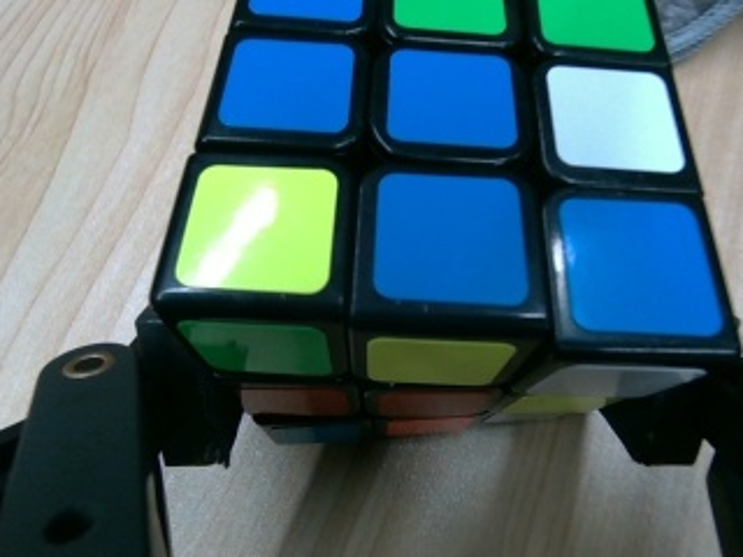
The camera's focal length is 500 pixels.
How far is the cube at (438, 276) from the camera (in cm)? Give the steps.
Actual span ≈ 1.8 cm
Endpoints: (356, 276), (542, 276)
Apparent span = 542 − 356 = 186 px
Distance = focal length × actual span ÷ apparent span = 500 × 1.8 ÷ 186 = 4.8 cm
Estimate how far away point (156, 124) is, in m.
0.134
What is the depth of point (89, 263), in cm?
11.8
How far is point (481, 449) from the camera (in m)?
0.097
